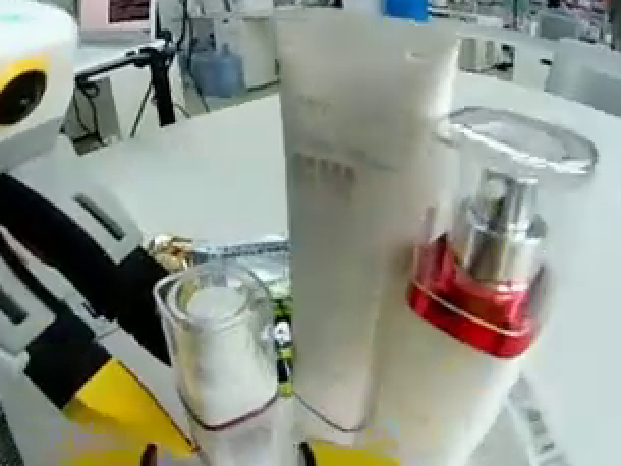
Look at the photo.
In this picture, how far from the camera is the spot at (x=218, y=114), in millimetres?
about 672mm
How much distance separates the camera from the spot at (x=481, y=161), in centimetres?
about 9.1cm
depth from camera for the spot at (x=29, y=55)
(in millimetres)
about 97mm
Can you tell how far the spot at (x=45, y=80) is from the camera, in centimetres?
about 11.0cm
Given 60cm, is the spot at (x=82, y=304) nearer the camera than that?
yep
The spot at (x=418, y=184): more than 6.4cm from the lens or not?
yep
